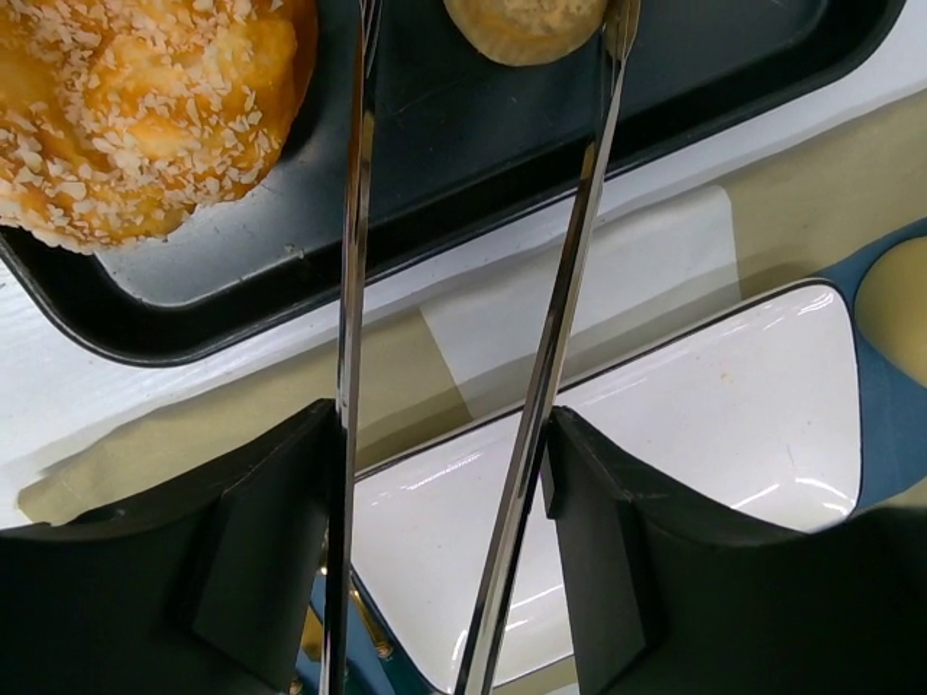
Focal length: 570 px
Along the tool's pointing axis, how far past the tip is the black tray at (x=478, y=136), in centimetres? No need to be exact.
Estimated 12 centimetres.
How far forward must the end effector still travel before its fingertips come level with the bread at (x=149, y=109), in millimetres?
Looks like 42 millimetres.
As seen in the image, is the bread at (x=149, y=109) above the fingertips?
Yes.
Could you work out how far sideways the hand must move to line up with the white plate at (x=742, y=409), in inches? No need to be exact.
Roughly 6 inches to the right for the white plate at (x=742, y=409).
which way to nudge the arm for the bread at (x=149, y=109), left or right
Hmm, left.
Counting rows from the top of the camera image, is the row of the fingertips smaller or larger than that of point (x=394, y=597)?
The row number is smaller for the fingertips.
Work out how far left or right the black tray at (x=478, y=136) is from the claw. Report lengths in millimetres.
Roughly 11 millimetres to the right for the black tray at (x=478, y=136).
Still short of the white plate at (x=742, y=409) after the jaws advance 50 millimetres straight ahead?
Yes
